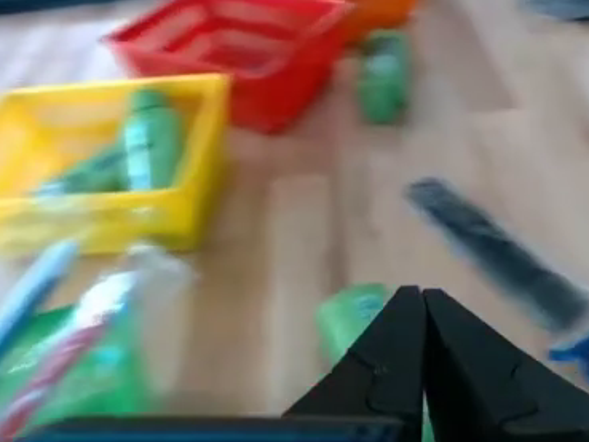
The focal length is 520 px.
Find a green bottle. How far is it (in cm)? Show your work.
Pixel: (152, 131)
Edges: (122, 138), (182, 138)
Size in pixels = 182 - 122 = 60 px
True size ≈ 3.6 cm
Depth = focal length * true size / size in pixels = 520 * 3.6 / 60 = 31.2 cm
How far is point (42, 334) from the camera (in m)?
0.199
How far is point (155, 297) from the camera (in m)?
0.198
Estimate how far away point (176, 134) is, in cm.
31.7
